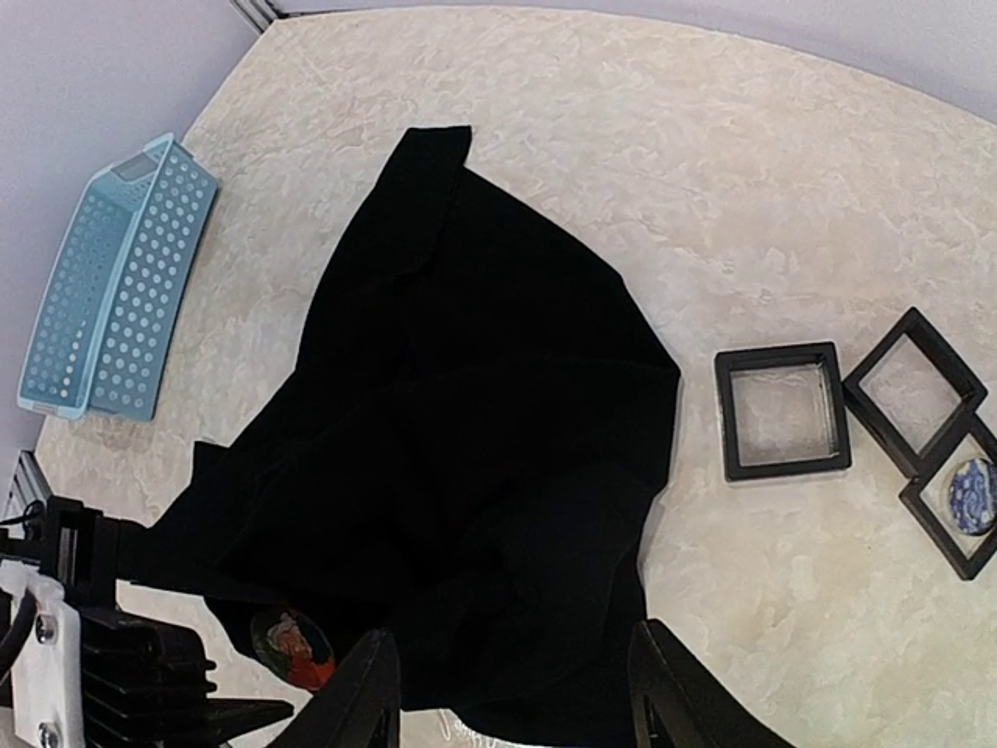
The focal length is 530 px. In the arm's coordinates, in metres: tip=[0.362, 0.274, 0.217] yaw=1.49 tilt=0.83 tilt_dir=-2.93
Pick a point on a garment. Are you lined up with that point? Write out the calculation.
Garment: pixel (444, 483)
Where the gripper would land if lowered straight down: (605, 595)
Gap right in the picture ≈ -0.077 m
Gap up in the picture ≈ 0.057 m
Picture right, in the arm's axes = (cos(yaw), sin(yaw)) = (cos(1.49), sin(1.49)) = (0.081, 0.997)
Picture up, in the arm's axes = (-sin(yaw), cos(yaw)) = (-0.997, 0.081)
Move = gap right × picture right + gap up × picture up = -0.077 × (0.081, 0.997) + 0.057 × (-0.997, 0.081) = (-0.063, -0.072) m
Target = tip + move = (0.362, 0.274) + (-0.063, -0.072) = (0.299, 0.202) m
Length of the move = √((-0.063)² + (-0.072)²) = 0.096 m
Lined up (within 0.02 m)? 0.096 ≥ 0.02, so no
